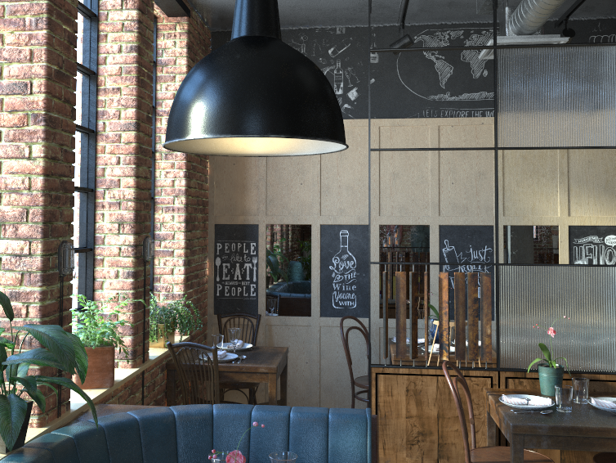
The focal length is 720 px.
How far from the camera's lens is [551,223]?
5.90 meters

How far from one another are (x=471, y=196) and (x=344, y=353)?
1653mm

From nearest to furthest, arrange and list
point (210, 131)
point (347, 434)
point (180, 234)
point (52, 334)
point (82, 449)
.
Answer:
point (210, 131) → point (52, 334) → point (82, 449) → point (347, 434) → point (180, 234)

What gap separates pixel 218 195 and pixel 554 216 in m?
2.74

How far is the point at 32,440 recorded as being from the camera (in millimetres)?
2758

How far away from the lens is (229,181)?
20.0ft

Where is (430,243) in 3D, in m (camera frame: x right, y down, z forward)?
(0.99, 0.09, 5.98)

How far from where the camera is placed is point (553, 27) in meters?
5.91

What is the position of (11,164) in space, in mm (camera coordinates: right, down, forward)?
(-1223, -277, 2892)

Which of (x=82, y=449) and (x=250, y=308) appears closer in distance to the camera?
(x=82, y=449)

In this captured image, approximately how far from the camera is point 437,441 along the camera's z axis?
4.24 m

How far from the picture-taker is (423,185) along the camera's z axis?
5.98 metres

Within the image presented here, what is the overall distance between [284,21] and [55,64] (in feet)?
10.6

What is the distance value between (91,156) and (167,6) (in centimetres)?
152

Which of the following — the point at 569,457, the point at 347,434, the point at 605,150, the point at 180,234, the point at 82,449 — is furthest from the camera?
the point at 605,150

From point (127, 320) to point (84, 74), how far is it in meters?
1.43

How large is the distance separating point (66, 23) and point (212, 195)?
3.11m

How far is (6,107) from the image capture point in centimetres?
289

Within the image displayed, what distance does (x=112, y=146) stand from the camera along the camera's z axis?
13.5ft

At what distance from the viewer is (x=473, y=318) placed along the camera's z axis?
4.23 meters

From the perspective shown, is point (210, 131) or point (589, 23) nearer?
point (210, 131)

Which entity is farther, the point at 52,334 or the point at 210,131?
the point at 52,334

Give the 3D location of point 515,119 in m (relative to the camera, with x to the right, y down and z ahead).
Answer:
(1.20, -0.65, 4.22)
